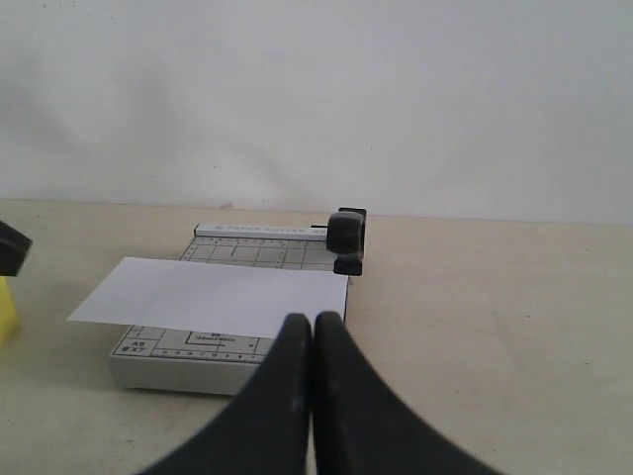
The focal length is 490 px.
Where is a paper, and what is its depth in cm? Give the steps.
Location: (148, 292)
Endpoints: (95, 290), (345, 308)
Span in the image = sqrt((345 - 95)^2 + (308 - 290)^2) = 251 px
True span: about 24.1 cm
Depth = focal length * true span / span in the image = 490 * 24.1 / 251 = 47.0 cm
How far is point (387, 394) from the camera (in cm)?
8.2
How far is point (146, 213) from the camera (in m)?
0.720
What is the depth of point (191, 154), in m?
0.693
